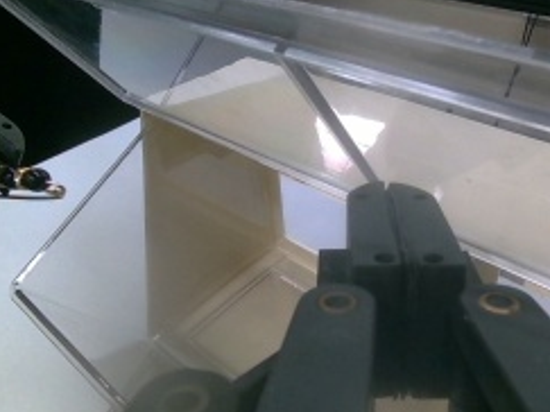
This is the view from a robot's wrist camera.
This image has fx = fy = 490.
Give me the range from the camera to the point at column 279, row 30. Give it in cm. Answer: The camera is 8.4 cm from the point at column 279, row 30.
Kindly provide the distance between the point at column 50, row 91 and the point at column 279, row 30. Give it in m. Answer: Close to 1.325 m.
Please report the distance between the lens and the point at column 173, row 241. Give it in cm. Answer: It's about 25.6 cm away.
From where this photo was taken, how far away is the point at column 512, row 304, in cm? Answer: It's about 6.8 cm away.
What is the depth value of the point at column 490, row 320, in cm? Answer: The depth is 6.6 cm.
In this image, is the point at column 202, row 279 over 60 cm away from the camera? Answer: no
